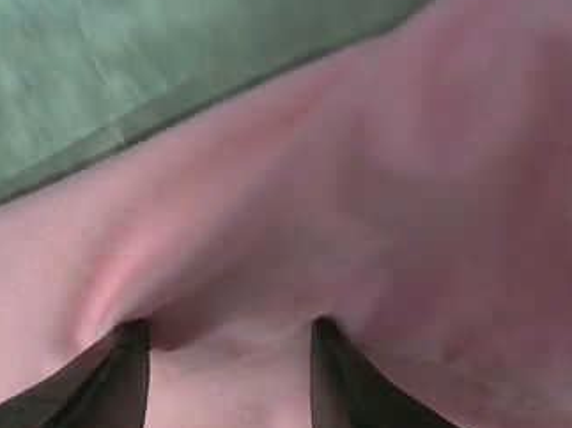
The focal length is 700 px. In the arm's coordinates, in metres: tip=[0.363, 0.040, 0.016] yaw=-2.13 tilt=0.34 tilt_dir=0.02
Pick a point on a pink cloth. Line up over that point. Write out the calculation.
Pink cloth: at (533, 191)
Going straight down, the gripper lands at: (227, 334)
Error right in the image ≈ 0.055 m
Error up in the image ≈ 0.040 m
Image right, in the arm's axes = (cos(yaw), sin(yaw)) = (cos(-2.13), sin(-2.13)) = (-0.531, -0.848)
Image up, in the arm's axes = (-sin(yaw), cos(yaw)) = (0.848, -0.531)
Move = error right * image right + error up * image up = 0.055 * (-0.531, -0.848) + 0.040 * (0.848, -0.531) = (0.005, -0.068) m
Target = tip + move = (0.363, 0.040) + (0.005, -0.068) = (0.368, -0.028) m
Length of the move = sqrt(0.005^2 + (-0.068)^2) = 0.068 m
Already lined up (within 0.02 m)? 0.068 >= 0.02, so no
